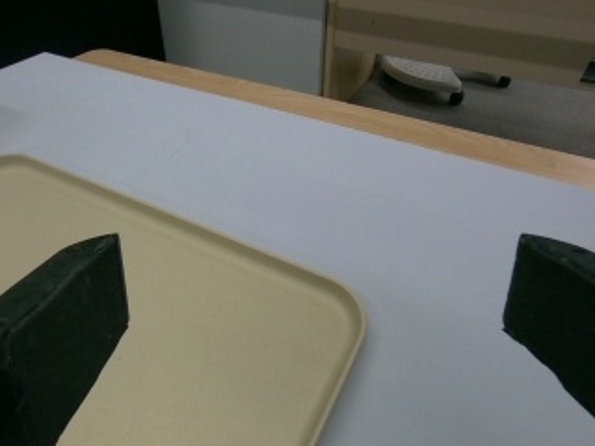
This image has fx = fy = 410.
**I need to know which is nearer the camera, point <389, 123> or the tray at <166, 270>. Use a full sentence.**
Of point <389, 123> and the tray at <166, 270>, the lower depth value goes to the tray at <166, 270>.

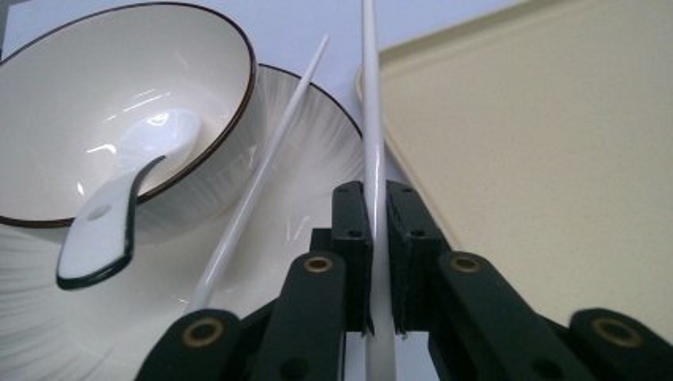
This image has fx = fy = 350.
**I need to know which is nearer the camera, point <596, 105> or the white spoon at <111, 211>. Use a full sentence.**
Of point <596, 105> and the white spoon at <111, 211>, the lower depth value goes to the white spoon at <111, 211>.

